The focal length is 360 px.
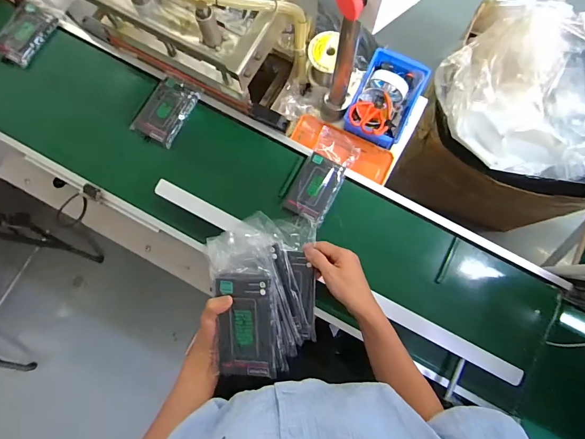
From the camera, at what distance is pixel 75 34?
31.54 inches

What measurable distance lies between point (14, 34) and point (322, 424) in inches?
38.31

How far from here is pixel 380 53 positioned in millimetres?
823

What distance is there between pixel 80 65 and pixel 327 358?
0.811 meters

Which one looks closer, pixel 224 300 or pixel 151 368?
pixel 224 300

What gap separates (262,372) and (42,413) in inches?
51.54

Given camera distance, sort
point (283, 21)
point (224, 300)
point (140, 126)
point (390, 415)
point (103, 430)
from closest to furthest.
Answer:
point (390, 415), point (224, 300), point (283, 21), point (140, 126), point (103, 430)

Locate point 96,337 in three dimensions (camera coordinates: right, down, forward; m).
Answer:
(-0.769, 0.462, 1.441)

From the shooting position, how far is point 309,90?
0.855 metres

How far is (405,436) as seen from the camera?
0.344 meters

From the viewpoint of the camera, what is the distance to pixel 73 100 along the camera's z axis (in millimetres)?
801

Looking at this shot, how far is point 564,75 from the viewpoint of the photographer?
3.150 ft

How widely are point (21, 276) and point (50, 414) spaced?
0.522 m

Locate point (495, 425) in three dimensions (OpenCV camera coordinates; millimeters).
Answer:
(239, 241, 417)

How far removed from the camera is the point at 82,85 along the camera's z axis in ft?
2.630

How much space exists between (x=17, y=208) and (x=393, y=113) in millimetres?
1516

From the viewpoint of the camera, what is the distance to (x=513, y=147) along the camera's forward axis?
0.965 metres

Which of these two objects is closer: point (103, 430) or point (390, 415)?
point (390, 415)

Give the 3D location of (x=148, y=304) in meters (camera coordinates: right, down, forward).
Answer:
(-0.579, 0.345, 1.476)

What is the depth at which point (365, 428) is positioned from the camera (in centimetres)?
34.4

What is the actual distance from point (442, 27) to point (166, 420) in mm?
2260

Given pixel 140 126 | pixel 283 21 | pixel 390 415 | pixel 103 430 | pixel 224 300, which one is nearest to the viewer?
pixel 390 415
